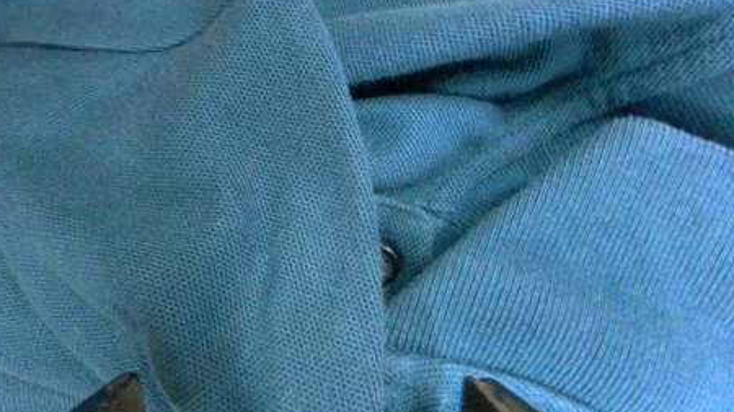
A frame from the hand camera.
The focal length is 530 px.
So how far away from us is the surface at 199,404 in this picture? Answer in cm.
10.7 centimeters
what depth is the surface at 263,44 at
Answer in cm.
12.5 centimeters
From the camera, how far is the surface at 552,354? Answer in cm.
11.6 centimeters
Checking: how far is the surface at 325,217 from my camera right now? Answer in cm.
11.6 centimeters
